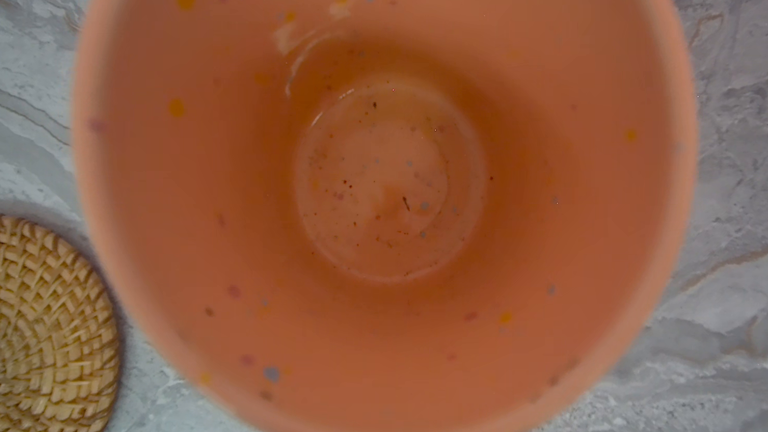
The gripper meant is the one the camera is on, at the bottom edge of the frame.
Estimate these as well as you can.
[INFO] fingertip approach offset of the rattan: 0.041m.
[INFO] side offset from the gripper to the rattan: Left 0.155m.
